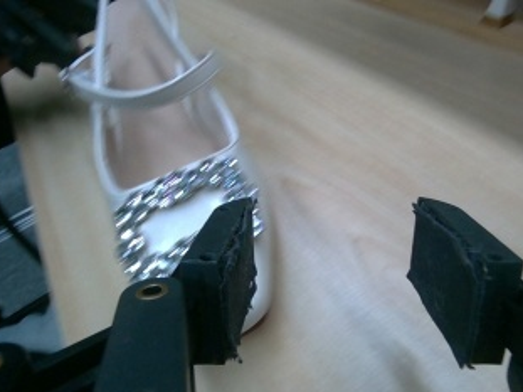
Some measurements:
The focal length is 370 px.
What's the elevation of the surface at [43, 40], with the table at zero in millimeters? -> 65 mm
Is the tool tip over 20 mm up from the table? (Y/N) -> Y
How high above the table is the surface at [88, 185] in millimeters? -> 0 mm
